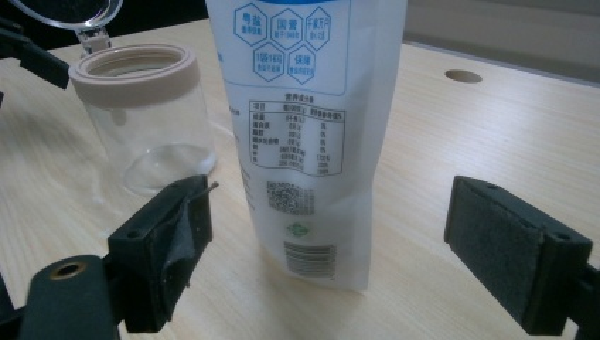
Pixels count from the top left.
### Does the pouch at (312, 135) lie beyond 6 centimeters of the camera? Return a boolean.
true

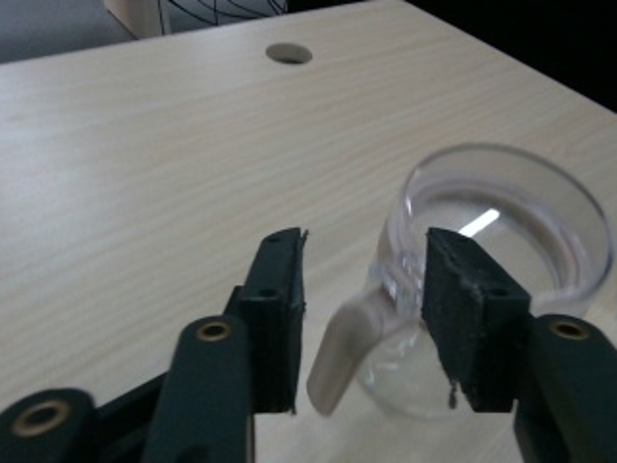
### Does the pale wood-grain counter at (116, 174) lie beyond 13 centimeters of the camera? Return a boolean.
true

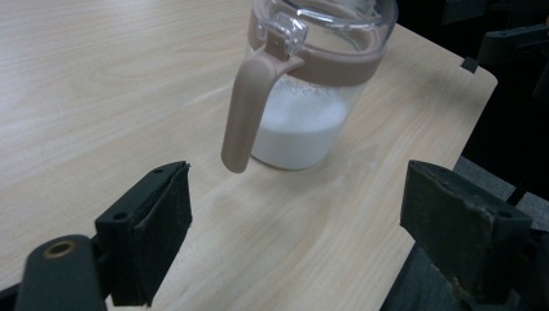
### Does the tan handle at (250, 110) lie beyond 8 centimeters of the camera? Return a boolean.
true

